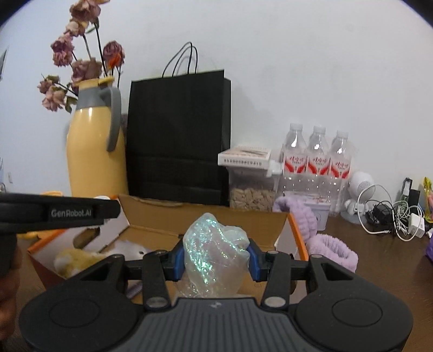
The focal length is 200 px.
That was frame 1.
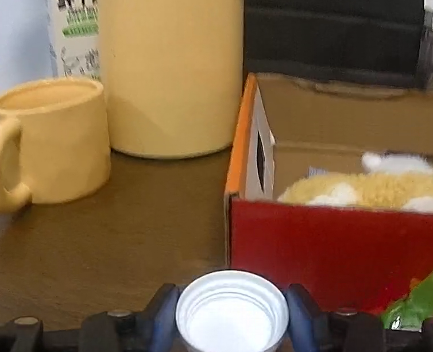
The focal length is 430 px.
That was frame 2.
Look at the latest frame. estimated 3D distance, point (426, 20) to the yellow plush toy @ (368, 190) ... 32 cm
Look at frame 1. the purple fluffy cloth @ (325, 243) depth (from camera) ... 27 cm
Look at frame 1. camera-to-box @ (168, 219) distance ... 36 cm
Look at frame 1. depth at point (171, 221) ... 36 cm
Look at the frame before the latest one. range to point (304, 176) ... 45 cm
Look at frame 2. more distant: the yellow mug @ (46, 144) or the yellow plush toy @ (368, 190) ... The yellow mug
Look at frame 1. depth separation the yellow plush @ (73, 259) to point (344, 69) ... 20 cm
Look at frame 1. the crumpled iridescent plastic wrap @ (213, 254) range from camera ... 11 cm
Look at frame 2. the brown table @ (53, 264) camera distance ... 25 cm
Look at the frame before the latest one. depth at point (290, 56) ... 41 cm
